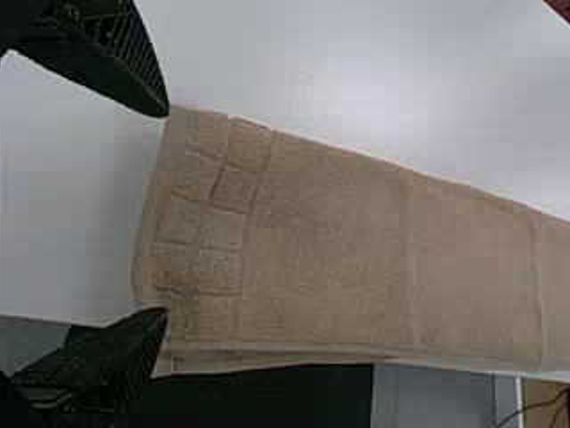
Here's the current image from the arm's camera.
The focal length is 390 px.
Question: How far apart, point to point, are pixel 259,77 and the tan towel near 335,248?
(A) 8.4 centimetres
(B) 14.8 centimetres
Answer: B

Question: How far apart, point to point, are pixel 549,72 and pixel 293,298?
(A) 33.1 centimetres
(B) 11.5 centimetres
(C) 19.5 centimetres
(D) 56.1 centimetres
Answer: D

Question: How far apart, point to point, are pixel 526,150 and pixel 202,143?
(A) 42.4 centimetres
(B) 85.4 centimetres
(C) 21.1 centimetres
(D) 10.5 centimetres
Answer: A

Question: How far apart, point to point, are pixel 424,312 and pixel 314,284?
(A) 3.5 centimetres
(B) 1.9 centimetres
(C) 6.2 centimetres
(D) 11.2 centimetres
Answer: D

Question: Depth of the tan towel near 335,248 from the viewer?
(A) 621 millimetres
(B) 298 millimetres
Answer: B

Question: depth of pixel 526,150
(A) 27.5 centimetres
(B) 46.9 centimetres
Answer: B

